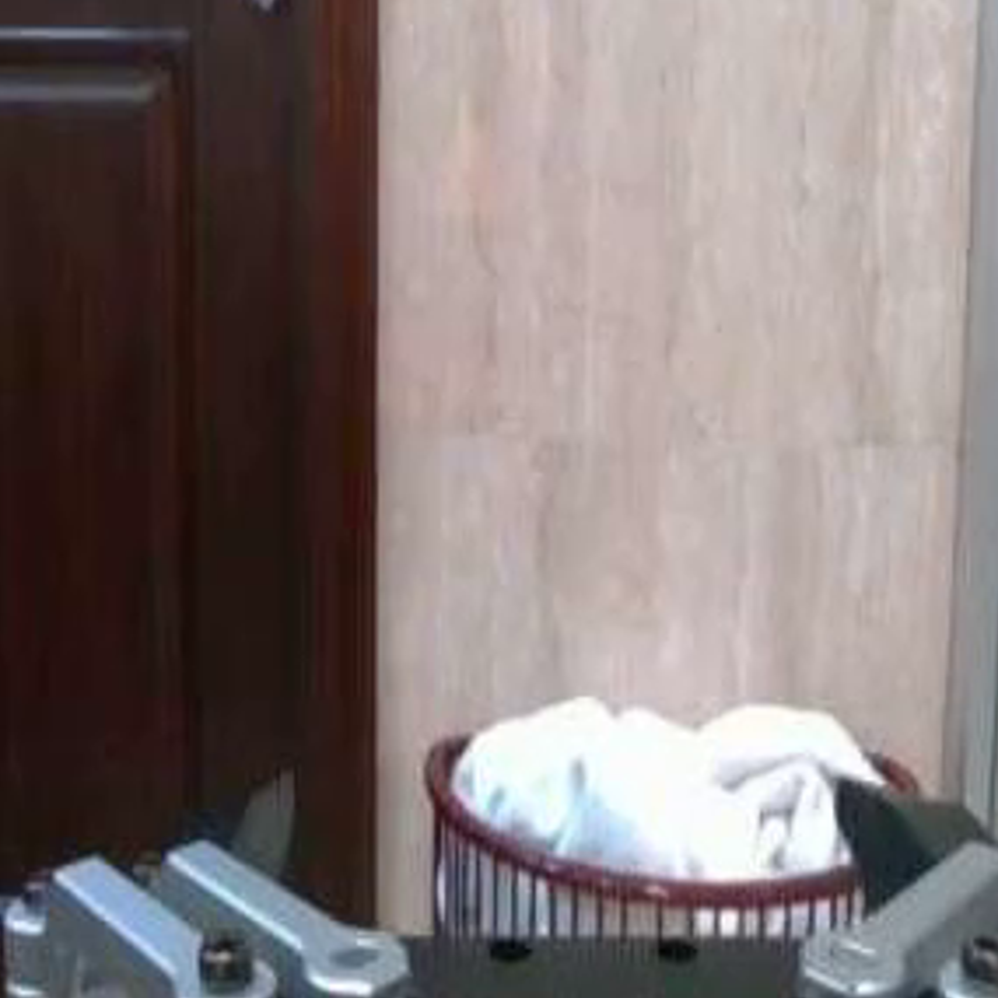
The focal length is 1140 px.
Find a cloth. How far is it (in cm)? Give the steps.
Position in the image: (642, 793)
Endpoints: (663, 878), (669, 721)
Size in the image = sqrt((669 - 663)**2 + (878 - 721)**2) = 157 px
Real size ~ 11.8 cm
Distance = focal length * real size / size in the image = 1140 * 11.8 / 157 = 85.7 cm
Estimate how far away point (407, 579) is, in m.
0.998
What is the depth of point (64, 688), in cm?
112.0
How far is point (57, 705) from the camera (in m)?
1.121
